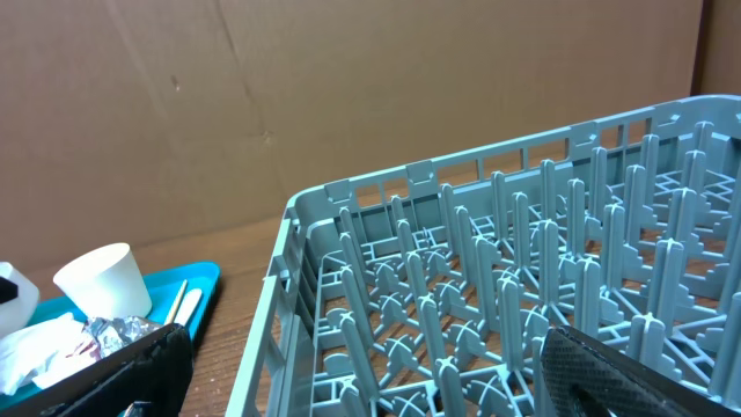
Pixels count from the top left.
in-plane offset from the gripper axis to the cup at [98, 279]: left: 28.1 cm / down: 15.9 cm
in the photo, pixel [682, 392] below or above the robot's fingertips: below
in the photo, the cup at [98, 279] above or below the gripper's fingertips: above
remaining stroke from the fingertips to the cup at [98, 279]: 24.7 cm
